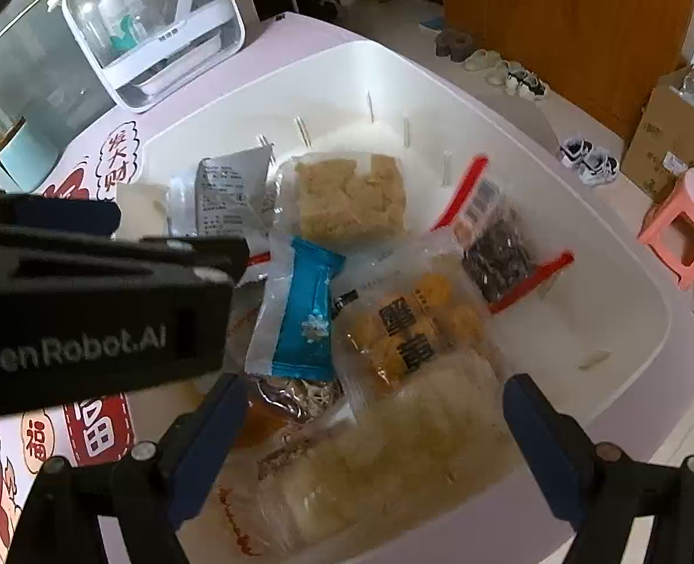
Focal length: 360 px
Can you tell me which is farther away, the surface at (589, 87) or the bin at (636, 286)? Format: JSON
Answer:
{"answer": "surface at (589, 87)"}
